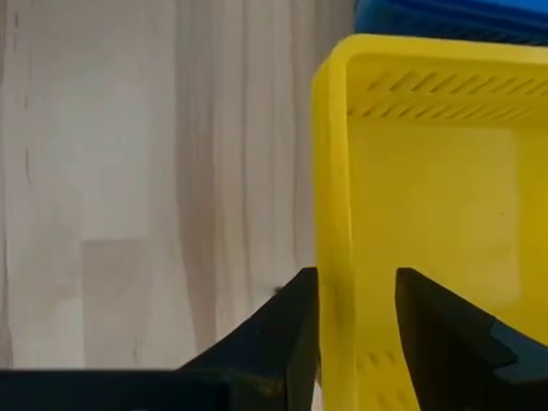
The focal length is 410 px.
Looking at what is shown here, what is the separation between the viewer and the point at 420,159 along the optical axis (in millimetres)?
186

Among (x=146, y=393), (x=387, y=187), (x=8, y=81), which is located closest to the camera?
(x=146, y=393)

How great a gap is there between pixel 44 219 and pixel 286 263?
0.567 ft

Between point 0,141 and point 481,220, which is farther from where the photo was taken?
point 0,141

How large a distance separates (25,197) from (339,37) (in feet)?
0.844

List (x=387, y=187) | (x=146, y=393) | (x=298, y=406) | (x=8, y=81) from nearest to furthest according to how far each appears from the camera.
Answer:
1. (x=146, y=393)
2. (x=298, y=406)
3. (x=387, y=187)
4. (x=8, y=81)

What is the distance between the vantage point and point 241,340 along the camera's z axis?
0.067 m

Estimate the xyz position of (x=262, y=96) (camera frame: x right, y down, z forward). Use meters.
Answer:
(-0.008, -0.083, 0.321)

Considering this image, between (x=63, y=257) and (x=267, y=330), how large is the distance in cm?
27.7

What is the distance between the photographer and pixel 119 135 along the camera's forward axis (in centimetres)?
30.8

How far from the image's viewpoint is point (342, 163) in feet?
0.377

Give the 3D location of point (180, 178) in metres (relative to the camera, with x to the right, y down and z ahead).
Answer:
(-0.068, -0.019, 0.315)

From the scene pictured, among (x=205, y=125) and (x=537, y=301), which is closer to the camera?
(x=537, y=301)

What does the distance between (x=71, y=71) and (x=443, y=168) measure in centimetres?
25.8

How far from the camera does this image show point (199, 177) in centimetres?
31.6

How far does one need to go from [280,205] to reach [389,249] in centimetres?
15.0

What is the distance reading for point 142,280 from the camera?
313 mm

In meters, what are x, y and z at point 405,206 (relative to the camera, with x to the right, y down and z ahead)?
(0.061, 0.001, 0.185)

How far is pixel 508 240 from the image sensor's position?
0.626ft

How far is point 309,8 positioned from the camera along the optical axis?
12.73 inches

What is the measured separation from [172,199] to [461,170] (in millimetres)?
206

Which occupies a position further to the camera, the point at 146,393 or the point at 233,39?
the point at 233,39

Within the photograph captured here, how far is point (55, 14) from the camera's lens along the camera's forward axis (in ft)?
0.988
